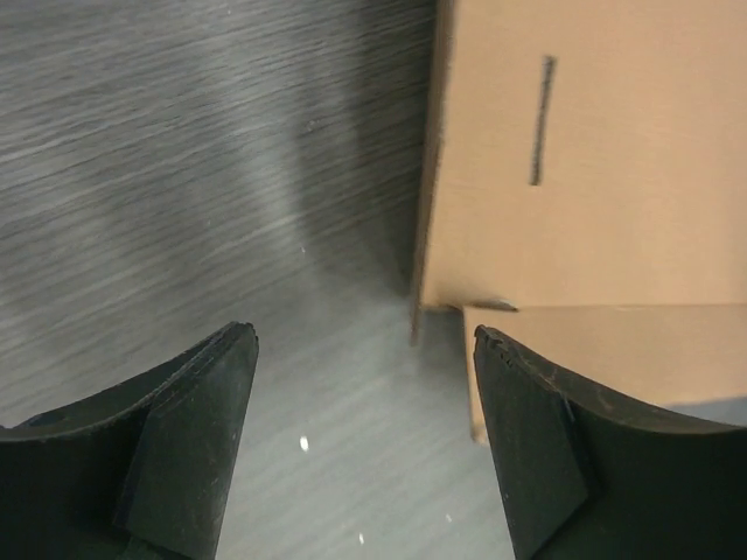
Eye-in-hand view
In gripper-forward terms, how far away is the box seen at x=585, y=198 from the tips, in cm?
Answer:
It's 10.2 cm.
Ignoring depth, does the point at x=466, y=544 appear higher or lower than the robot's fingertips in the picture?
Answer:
The point at x=466, y=544 is lower in the picture.
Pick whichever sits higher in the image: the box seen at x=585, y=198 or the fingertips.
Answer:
In the image, the box seen at x=585, y=198 appears higher than the fingertips.
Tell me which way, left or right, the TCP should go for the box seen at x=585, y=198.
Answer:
Going by the photo, right.
